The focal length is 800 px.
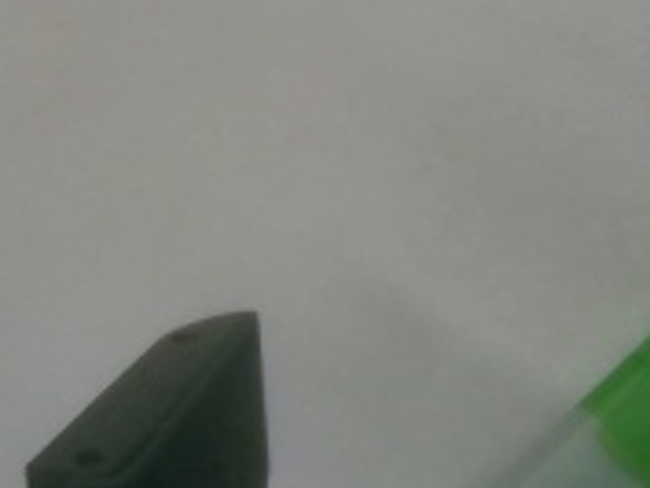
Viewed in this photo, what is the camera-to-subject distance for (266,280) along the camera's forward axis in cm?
15.5

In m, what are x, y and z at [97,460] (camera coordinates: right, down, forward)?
(-0.018, 0.018, 0.068)

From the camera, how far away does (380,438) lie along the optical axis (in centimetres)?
13.8

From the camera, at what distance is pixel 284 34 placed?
18.0 centimetres

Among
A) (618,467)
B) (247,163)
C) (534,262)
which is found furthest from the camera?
(247,163)

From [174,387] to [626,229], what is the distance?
0.099 metres

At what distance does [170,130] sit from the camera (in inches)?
6.86

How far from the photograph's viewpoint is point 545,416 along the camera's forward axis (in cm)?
13.4

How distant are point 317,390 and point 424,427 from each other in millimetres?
20

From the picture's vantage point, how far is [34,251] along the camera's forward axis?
16.8 centimetres

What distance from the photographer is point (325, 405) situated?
5.62 inches

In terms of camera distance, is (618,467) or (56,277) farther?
(56,277)

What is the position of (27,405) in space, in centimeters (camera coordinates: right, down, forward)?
(-5.3, 3.0, 15.4)

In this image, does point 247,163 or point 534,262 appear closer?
point 534,262

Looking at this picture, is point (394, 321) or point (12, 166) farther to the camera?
point (12, 166)

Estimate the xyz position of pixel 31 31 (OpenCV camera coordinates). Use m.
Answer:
(-0.063, -0.046, 0.192)

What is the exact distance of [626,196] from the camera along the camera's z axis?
149 mm

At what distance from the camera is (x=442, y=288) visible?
0.148m

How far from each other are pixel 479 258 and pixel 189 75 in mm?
75

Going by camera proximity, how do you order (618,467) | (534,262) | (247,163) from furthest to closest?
(247,163)
(534,262)
(618,467)

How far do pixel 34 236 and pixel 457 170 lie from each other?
0.276 ft

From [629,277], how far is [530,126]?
38mm

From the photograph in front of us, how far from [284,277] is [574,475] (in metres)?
0.066
